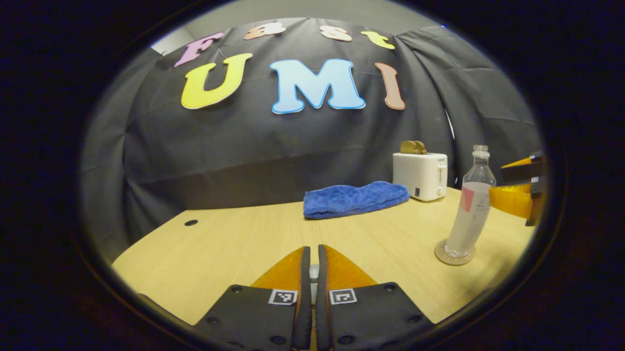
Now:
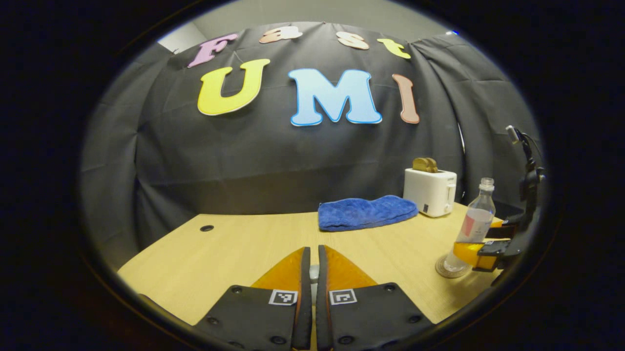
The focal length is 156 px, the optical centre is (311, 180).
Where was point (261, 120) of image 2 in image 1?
[243, 111]
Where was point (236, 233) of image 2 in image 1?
[219, 226]
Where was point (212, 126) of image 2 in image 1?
[195, 120]
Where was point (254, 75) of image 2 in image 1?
[236, 69]
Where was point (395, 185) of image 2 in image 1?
[383, 172]
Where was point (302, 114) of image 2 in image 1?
[283, 102]
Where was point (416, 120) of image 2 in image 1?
[401, 106]
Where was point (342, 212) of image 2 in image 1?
[328, 199]
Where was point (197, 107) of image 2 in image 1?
[181, 102]
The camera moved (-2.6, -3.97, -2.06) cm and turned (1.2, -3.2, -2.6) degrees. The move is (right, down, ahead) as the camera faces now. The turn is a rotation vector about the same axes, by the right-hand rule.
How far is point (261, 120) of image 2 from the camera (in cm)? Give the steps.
Same point in image 1: (243, 111)
Lens distortion: too large to triangulate
Depth: about 54.1 cm
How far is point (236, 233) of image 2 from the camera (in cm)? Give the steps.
Same point in image 1: (219, 226)
Lens distortion: too large to triangulate
Depth: about 43.8 cm
